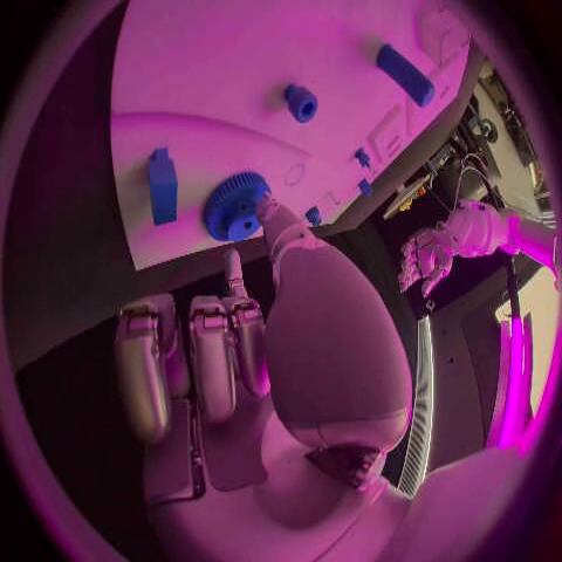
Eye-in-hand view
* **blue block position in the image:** (163, 185)
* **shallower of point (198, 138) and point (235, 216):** point (198, 138)
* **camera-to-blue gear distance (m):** 0.11
